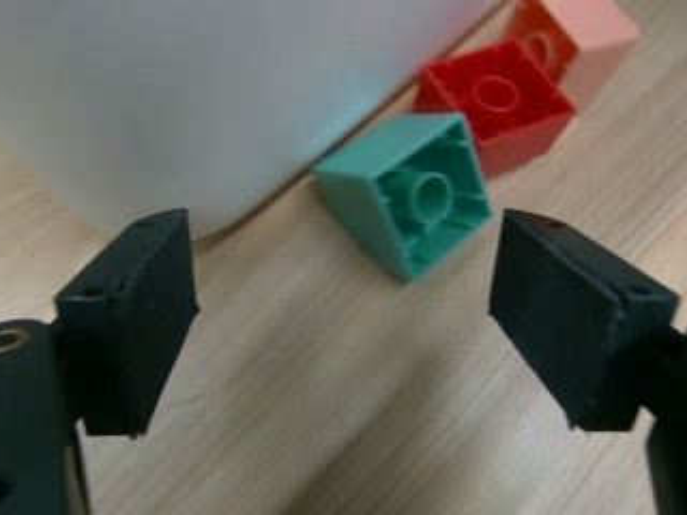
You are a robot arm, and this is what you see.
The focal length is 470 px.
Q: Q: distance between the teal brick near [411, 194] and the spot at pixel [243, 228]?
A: Approximately 5.0 centimetres.
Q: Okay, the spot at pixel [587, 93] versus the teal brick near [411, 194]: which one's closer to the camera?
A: The closer one is the teal brick near [411, 194].
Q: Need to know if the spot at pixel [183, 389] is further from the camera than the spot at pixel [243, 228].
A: No
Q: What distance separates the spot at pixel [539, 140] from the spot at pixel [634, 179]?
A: Just about 3.9 centimetres.
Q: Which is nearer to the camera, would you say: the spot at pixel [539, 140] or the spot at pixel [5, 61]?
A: The spot at pixel [5, 61] sits closer.
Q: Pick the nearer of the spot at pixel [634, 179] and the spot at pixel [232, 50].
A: the spot at pixel [232, 50]
